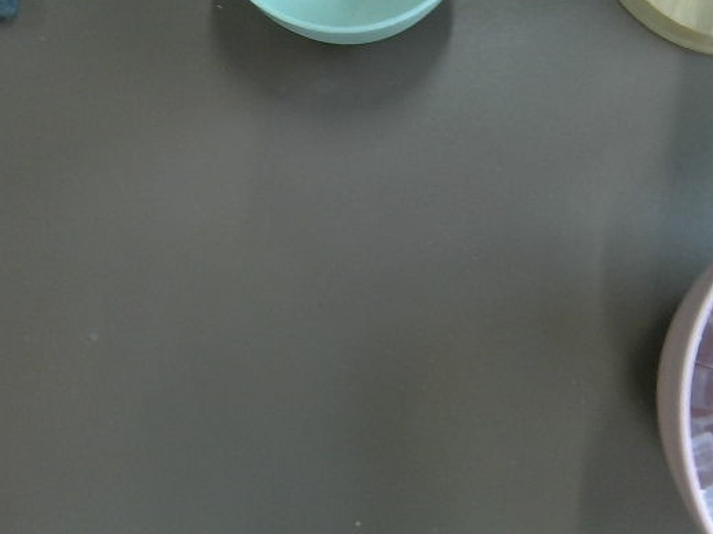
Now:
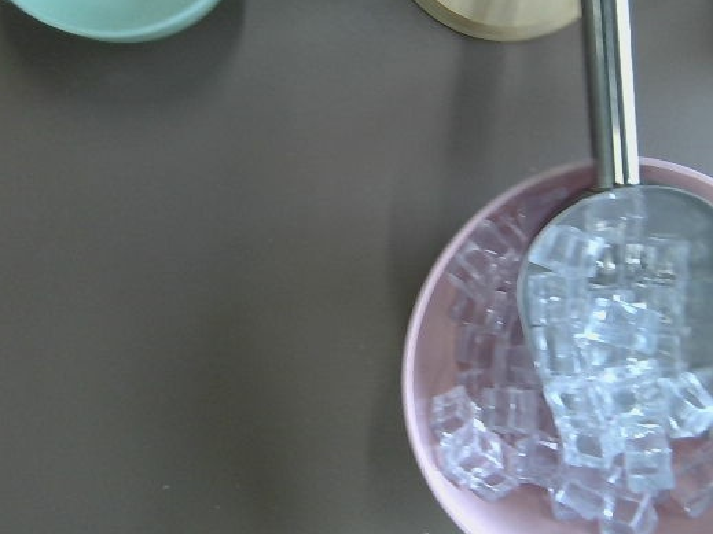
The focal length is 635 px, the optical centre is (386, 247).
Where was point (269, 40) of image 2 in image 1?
[478, 51]
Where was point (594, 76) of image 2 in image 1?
out of view
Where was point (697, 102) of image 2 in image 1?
out of view
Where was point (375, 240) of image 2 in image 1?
[587, 265]
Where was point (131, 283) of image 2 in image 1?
[323, 300]
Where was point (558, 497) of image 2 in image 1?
out of view
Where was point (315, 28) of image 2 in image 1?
[525, 39]
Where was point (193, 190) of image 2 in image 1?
[392, 203]
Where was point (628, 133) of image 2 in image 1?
out of view
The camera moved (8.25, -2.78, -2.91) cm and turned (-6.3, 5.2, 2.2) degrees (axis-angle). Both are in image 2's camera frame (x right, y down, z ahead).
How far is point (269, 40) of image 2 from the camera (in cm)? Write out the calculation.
In image 1: (478, 51)
Lens distortion: small
With the camera's turn undone = (478, 51) rotated by (6.3, -5.2, -2.2) degrees = (413, -29)
Disparity in x = 413 - 269 = 144 px
Pixels from centre = 413 - 386 = 27 px
Depth = (focal length * move right - pixels from centre * move ahead) / disparity = (635 * 8.25 - 27 * (-2.91)) / 144 = (5238.75 - (-78.57)) / 144 = 5317.32 / 144 = 36.9 cm
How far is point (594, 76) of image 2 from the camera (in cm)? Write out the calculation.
In image 1: out of view, so can't triangulate
Estimated depth ~ 26.2 cm
